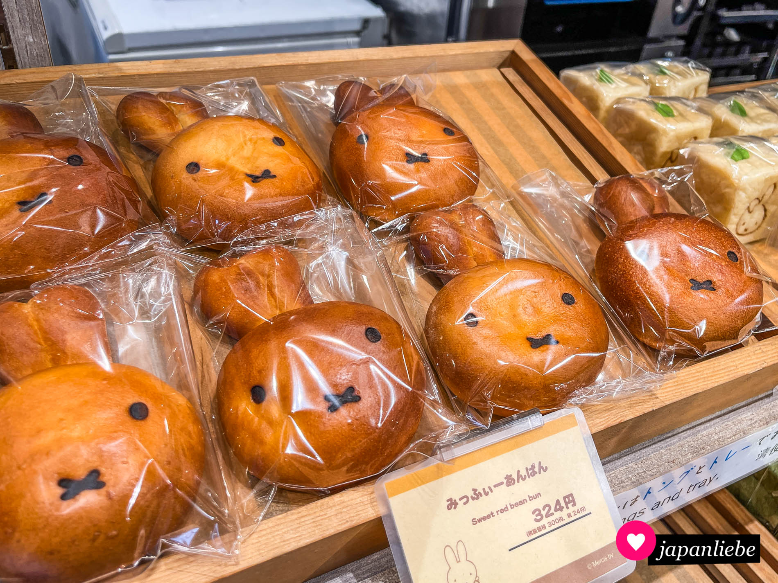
The actual distance between the bun's ear @ 157,116 and the spot at pixel 490,71 is close to 28.6 cm.
The 3D distance between the bunny-shaped bread bun @ 218,166 and the golden brown bun @ 309,388 comes to 15.3 cm.
Seen from the camera, the bun's ear @ 157,116 lies at a depth of 49.9 cm.
The camera sees the bunny-shaped bread bun @ 218,166 at a depth of 45.5 cm.
The camera is separated from the golden brown bun @ 309,388 by 36.8 cm.
The depth of the spot at pixel 490,71 is 66.9 cm.
